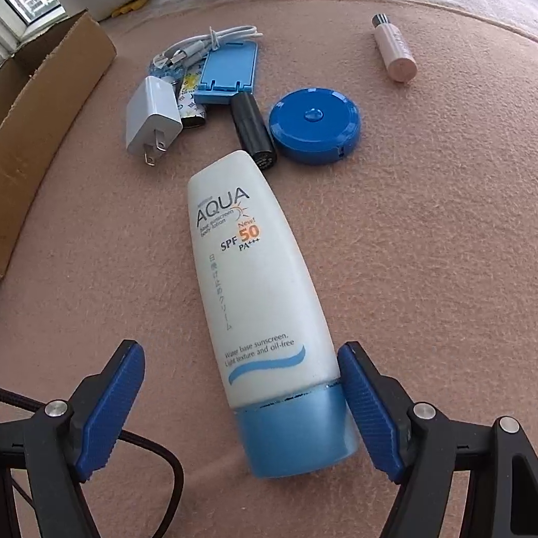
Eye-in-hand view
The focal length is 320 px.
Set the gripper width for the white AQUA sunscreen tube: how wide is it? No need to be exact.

Around 42 millimetres across.

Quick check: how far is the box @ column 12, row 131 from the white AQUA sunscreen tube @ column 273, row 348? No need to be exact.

Around 234 millimetres.

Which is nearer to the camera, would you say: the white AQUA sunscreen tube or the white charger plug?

Going with the white AQUA sunscreen tube.

